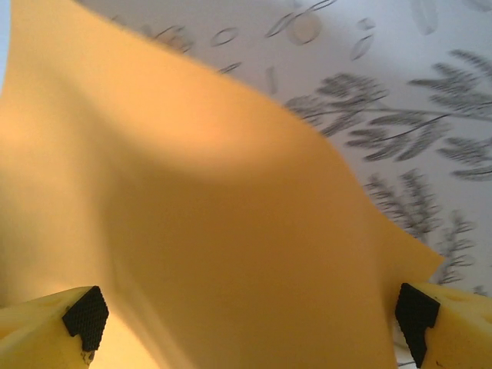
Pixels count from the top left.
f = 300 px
Is the paper near (161, 184) within a radius of 11 cm around the gripper fingertips? Write 1 for yes and 0 for no.
1
